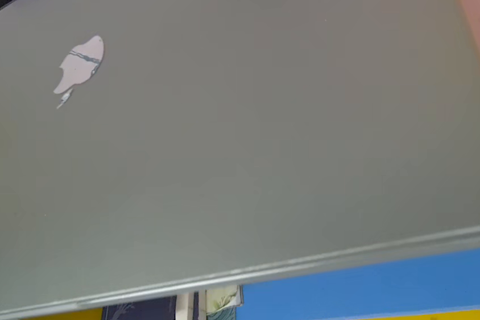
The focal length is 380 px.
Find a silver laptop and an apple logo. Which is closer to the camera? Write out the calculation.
Silver laptop: at (271, 131), depth ≈ 11.0 cm
Apple logo: at (81, 63), depth ≈ 18.4 cm
Comparison: 11.0 < 18.4
Answer: silver laptop
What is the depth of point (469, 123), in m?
0.084
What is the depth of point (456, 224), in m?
0.076
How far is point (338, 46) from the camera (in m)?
0.111
